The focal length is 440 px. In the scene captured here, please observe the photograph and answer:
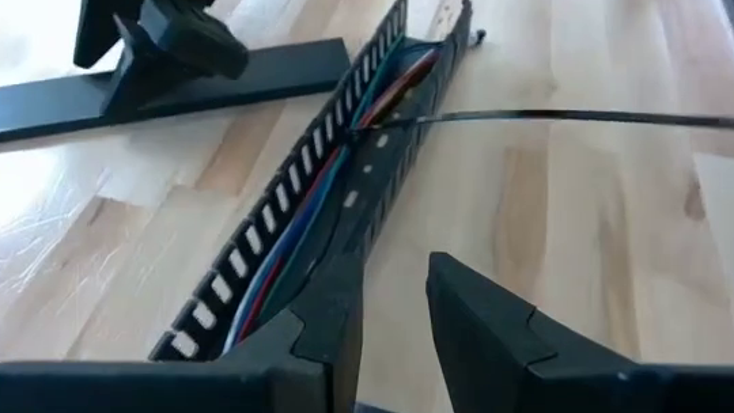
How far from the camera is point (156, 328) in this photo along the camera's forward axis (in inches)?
8.64

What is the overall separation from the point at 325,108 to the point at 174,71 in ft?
0.35

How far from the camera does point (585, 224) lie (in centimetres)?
25.6

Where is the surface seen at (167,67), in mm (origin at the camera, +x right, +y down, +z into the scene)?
(-127, -89, 273)

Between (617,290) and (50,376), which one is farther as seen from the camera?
(617,290)

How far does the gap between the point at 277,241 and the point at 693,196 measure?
246 millimetres

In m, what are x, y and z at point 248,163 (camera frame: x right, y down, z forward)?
(-0.077, -0.028, 0.282)

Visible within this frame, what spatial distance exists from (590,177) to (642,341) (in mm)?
101

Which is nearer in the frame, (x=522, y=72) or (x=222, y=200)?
(x=222, y=200)

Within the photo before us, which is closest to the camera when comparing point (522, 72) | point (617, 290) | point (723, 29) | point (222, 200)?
point (617, 290)

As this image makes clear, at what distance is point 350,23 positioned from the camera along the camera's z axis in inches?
14.57

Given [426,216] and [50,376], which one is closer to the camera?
[50,376]

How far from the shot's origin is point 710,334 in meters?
0.22

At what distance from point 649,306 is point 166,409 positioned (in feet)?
0.83

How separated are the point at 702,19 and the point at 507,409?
1.451ft

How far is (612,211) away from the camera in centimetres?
26.2

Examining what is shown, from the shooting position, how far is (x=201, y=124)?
0.30 metres

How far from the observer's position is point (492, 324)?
0.07m

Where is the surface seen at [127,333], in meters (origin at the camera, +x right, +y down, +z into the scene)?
(-0.121, 0.064, 0.218)

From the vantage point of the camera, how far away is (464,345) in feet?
0.27

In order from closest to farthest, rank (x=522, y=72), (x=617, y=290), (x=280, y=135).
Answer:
(x=617, y=290) < (x=280, y=135) < (x=522, y=72)

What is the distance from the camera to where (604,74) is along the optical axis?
0.33m

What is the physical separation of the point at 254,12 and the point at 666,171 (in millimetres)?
338
